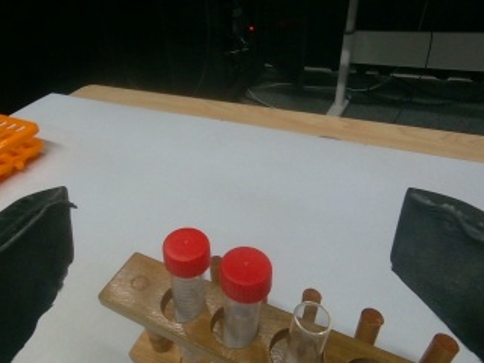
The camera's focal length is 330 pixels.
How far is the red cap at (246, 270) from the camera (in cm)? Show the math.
Real size: about 2.2 cm
Edges: (246, 247), (246, 303)
Size in pixels = 303 - 247 = 56 px
Distance = focal length * real size / size in pixels = 330 * 2.2 / 56 = 13.0 cm
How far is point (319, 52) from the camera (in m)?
2.032
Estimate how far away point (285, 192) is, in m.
0.354
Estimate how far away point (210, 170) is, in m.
0.403
